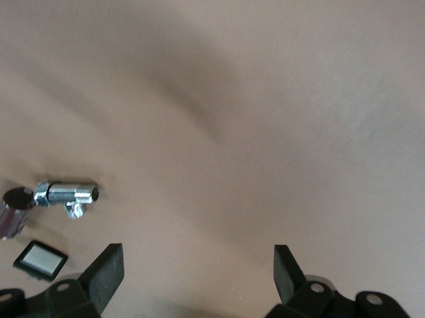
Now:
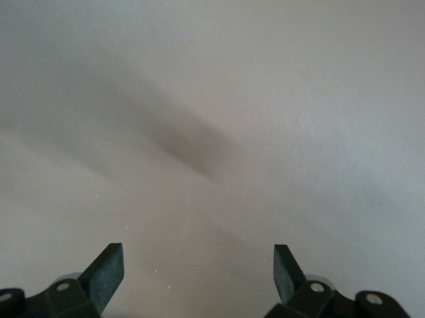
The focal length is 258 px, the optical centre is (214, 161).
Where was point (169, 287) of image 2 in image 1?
[241, 298]
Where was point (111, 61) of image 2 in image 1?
[238, 157]
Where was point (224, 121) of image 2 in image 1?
[322, 208]
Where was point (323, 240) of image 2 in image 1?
[373, 286]
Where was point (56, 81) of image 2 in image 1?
[184, 165]
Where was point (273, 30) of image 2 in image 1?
[391, 152]
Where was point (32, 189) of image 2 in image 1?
[146, 232]
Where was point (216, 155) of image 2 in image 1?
[308, 228]
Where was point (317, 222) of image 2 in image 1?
[373, 275]
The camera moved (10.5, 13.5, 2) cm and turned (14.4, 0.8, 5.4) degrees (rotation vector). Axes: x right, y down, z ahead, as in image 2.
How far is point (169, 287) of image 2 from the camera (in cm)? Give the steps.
Match in image 1: (241, 298)
Lens distortion: small
With the camera's turn undone = (241, 298) rotated by (-14.4, -0.8, -5.4) degrees = (261, 392)
Parallax in y = 392 - 287 = 105 px
Pixels from centre = 392 - 161 = 231 px
Depth = (focal length · move down - pixels from centre · move ahead) / parallax = (258 · 13.5 - 231 · 2) / 105 = (3483 - 462) / 105 = 3021 / 105 = 28.8 cm
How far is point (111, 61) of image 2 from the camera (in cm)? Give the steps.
Match in image 1: (238, 157)
Lens distortion: small
With the camera's turn undone = (238, 157) rotated by (-14.4, -0.8, -5.4) degrees = (238, 221)
Parallax in y = 221 - 61 = 160 px
Pixels from centre = 221 - 161 = 60 px
Depth = (focal length · move down - pixels from centre · move ahead) / parallax = (258 · 13.5 - 60 · 2) / 160 = (3483 - 120) / 160 = 3363 / 160 = 21.0 cm
